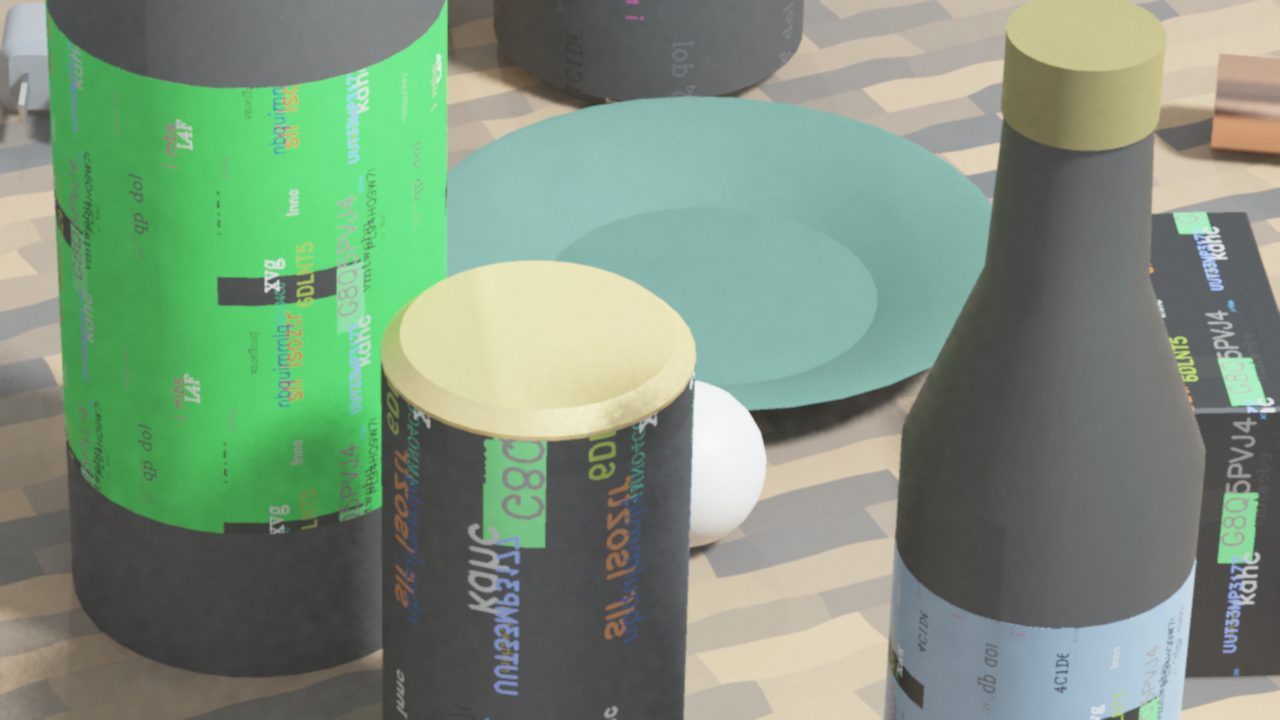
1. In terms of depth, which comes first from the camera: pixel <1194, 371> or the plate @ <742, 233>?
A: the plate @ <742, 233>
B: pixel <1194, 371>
B
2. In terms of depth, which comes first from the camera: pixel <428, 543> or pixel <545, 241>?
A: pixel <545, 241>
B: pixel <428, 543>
B
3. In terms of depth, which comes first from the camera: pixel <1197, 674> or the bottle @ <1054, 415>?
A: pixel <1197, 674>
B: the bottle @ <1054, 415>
B
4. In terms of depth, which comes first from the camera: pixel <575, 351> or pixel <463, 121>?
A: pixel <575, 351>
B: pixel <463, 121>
A
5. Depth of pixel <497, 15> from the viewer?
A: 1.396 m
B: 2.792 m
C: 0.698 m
A
